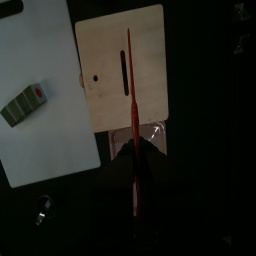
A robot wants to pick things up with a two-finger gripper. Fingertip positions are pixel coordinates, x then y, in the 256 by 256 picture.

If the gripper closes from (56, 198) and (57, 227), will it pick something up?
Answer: No

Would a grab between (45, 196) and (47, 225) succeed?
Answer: Yes

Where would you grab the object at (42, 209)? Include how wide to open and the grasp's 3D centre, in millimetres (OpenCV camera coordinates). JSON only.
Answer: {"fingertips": [[34, 208], [54, 221]], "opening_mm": 59, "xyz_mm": [-231, 178, 424]}

